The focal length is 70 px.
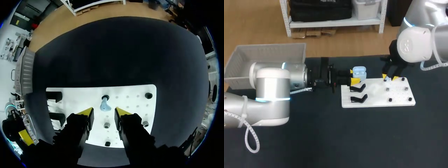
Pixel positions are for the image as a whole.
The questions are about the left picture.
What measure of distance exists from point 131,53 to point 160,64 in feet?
0.22

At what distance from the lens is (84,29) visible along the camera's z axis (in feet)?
0.54

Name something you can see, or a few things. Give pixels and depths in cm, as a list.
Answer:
- small light-blue earbud (104, 105): 10.7 cm

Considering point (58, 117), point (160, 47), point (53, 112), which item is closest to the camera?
point (160, 47)

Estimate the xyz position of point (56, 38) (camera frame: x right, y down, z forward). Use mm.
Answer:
(-189, -160, 191)

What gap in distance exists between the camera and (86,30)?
16.3cm

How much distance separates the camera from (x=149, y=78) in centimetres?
13.0

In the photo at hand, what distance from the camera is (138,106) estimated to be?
12.8cm

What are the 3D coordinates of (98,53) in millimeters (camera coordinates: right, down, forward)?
(-18, -61, 152)

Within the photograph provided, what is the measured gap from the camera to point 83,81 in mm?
157

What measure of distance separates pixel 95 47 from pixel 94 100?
11.6cm

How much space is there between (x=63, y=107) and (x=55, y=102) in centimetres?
3.9

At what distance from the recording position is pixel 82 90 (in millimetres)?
151

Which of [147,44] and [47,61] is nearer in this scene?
[147,44]

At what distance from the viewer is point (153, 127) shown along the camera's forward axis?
0.12 metres

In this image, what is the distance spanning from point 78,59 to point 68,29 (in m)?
0.15

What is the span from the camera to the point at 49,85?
0.18 m

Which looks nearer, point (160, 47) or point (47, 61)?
point (160, 47)
